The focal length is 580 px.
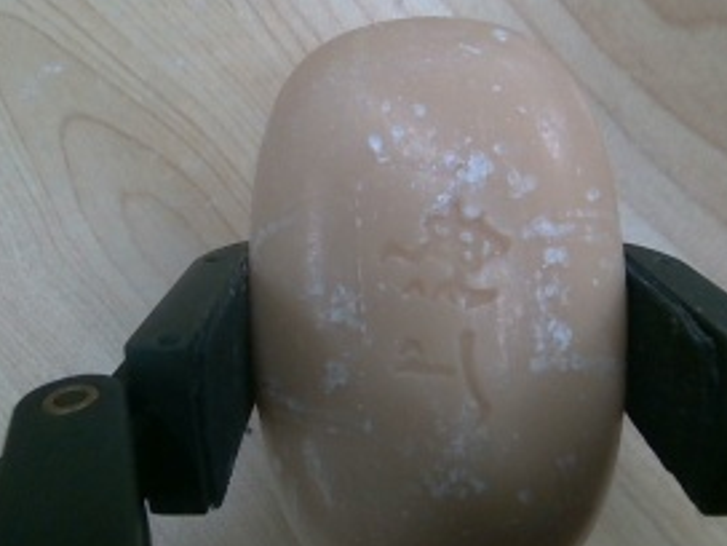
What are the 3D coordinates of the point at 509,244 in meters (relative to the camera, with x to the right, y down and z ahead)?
(0.019, -0.004, 0.075)

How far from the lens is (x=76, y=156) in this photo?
13.0cm

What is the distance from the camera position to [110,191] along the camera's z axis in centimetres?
13.0

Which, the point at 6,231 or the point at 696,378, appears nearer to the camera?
the point at 696,378

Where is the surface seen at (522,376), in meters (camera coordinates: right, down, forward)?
(0.021, 0.013, 0.075)

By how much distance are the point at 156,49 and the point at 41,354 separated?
0.072m

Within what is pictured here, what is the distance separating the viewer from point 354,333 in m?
0.077

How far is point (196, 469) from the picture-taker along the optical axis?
0.236 ft

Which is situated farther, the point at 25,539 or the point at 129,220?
the point at 129,220

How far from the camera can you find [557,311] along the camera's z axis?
0.076 meters

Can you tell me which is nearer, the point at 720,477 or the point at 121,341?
the point at 720,477

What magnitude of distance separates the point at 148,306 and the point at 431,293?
79 millimetres

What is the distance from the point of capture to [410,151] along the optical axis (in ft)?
0.247

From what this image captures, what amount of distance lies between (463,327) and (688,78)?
9.0 cm

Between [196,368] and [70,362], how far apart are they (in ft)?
0.255

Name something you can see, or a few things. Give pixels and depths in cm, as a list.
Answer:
- beige oval soap bar [437,295]: 7.4 cm

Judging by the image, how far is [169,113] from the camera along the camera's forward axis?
12.9 centimetres

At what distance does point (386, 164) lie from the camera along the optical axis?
0.247ft
